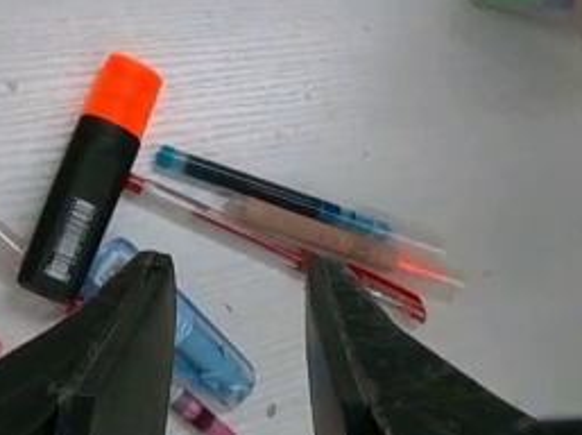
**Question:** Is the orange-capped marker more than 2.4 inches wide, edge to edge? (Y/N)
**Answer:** N

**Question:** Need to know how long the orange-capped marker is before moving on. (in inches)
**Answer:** 4.2

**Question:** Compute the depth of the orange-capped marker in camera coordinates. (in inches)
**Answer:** 13.5

